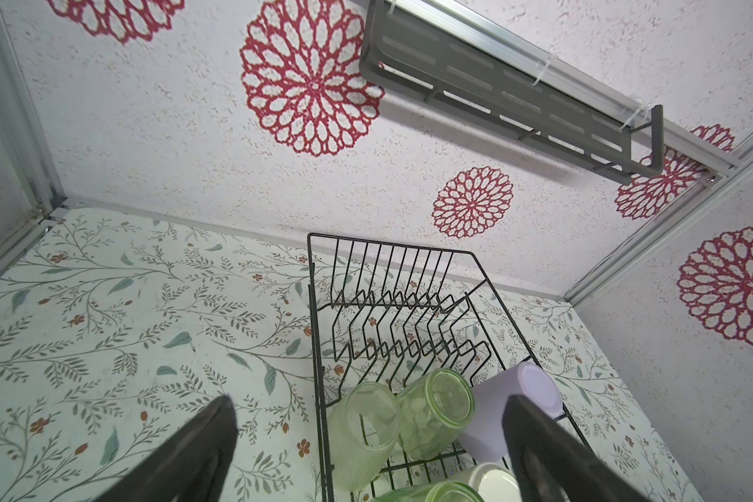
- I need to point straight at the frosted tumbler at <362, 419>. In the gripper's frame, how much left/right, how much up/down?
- Left 0.008 m / down 0.163 m
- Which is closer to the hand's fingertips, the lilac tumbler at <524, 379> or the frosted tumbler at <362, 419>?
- The frosted tumbler
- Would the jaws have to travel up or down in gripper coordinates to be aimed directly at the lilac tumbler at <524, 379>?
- Down
